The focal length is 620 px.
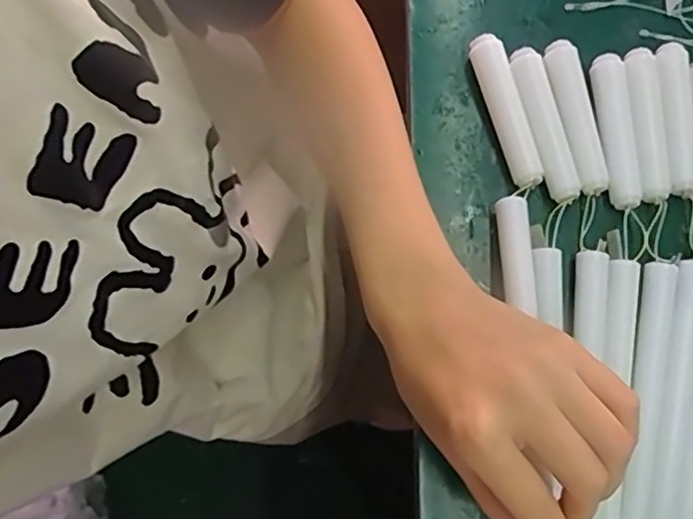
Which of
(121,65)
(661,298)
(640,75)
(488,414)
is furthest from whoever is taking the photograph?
(640,75)

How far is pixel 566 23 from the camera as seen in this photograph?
0.378 meters

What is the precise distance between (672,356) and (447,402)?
0.498ft

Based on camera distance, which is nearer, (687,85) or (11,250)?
(11,250)

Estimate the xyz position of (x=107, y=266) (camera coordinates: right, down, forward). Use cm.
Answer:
(-10.5, 0.3, 28.7)

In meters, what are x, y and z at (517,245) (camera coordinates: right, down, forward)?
(0.091, -0.007, 0.323)

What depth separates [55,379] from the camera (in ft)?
0.914

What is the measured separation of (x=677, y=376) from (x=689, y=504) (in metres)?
0.062

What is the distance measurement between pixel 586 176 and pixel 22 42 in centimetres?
26.5

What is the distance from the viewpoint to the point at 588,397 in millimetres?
231

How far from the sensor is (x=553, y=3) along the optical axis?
0.383 metres

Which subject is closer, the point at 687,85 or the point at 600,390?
the point at 600,390

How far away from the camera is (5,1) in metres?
0.205

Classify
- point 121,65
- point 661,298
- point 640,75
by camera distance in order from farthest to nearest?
point 640,75 > point 661,298 > point 121,65

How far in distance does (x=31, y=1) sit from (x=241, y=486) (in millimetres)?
954

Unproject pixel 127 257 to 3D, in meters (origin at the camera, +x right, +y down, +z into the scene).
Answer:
(-0.100, -0.001, 0.299)

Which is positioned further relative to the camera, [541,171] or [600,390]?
[541,171]

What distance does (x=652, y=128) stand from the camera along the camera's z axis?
1.113 feet

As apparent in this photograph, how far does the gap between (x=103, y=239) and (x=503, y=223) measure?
19.5 centimetres

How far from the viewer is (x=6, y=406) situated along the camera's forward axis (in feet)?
0.847

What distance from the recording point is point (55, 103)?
0.764ft

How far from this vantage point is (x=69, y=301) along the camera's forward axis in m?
0.266

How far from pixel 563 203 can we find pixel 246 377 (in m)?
0.314
